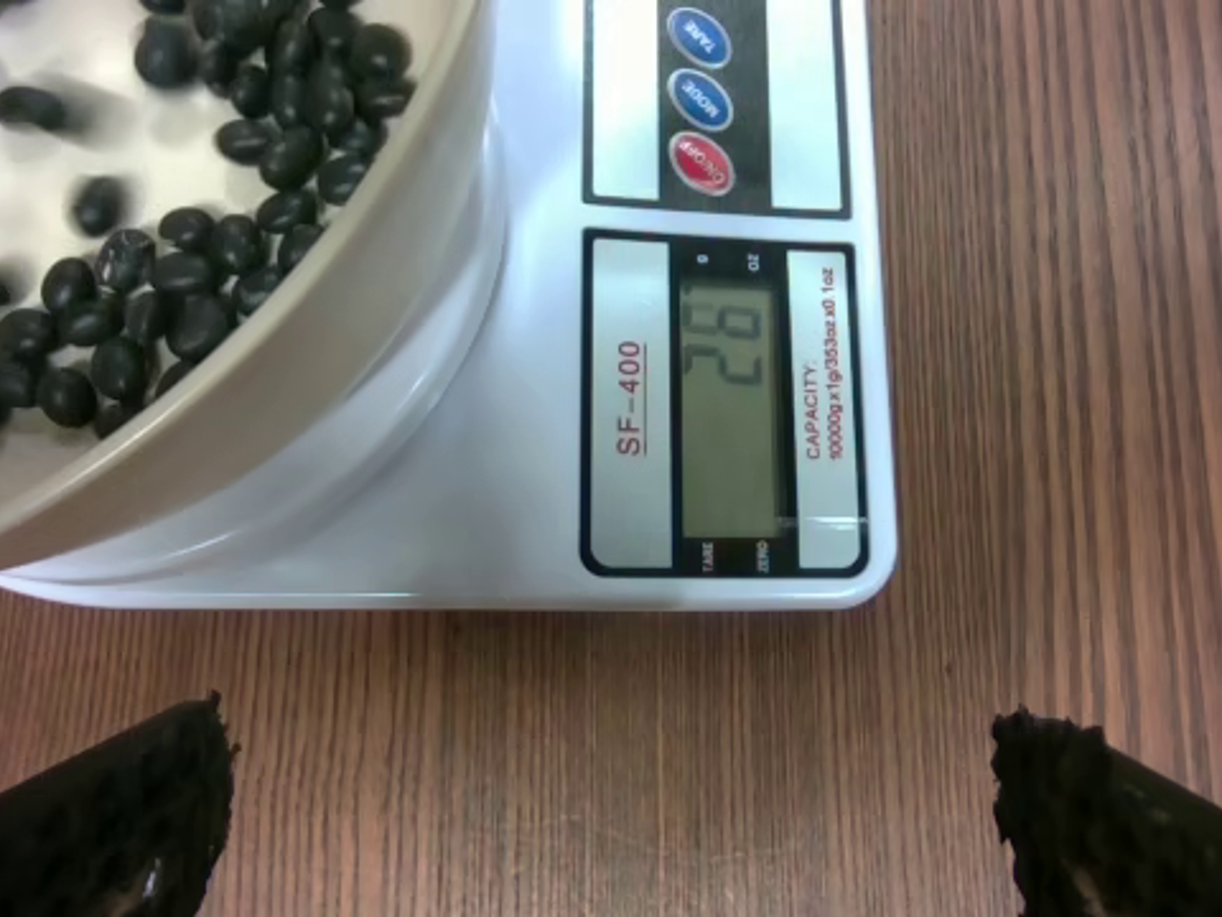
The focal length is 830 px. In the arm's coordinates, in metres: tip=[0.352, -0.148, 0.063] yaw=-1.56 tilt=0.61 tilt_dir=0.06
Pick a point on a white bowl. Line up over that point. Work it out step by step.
White bowl: at (34, 508)
Where the gripper would land: (640, 682)
Gap right in the picture ≈ -0.051 m
Gap up in the picture ≈ 0.025 m
Picture right, in the arm's axes = (cos(yaw), sin(yaw)) = (cos(-1.56), sin(-1.56)) = (0.011, -1.000)
Picture up, in the arm's axes = (-sin(yaw), cos(yaw)) = (1.000, 0.011)
Move = gap right · picture right + gap up · picture up = -0.051 · (0.011, -1.000) + 0.025 · (1.000, 0.011) = (0.024, 0.051) m
Goal = tip + move = (0.352, -0.148) + (0.024, 0.051) = (0.376, -0.097) m
Length of the move = √(0.024² + 0.051²) = 0.056 m
Lined up before moving (within 0.02 m)? 0.056 ≥ 0.02, so no
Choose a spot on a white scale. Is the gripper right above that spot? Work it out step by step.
White scale: at (607, 447)
Where the gripper would land: (640, 682)
Gap right in the picture ≈ -0.007 m
Gap up in the picture ≈ 0.045 m
Picture right, in the arm's axes = (cos(yaw), sin(yaw)) = (cos(-1.56), sin(-1.56)) = (0.011, -1.000)
Picture up, in the arm's axes = (-sin(yaw), cos(yaw)) = (1.000, 0.011)
Move = gap right · picture right + gap up · picture up = -0.007 · (0.011, -1.000) + 0.045 · (1.000, 0.011) = (0.045, 0.007) m
Goal = tip + move = (0.352, -0.148) + (0.045, 0.007) = (0.397, -0.141) m
Length of the move = √(0.045² + 0.007²) = 0.046 m
Lined up (within 0.02 m)? 0.046 ≥ 0.02, so no
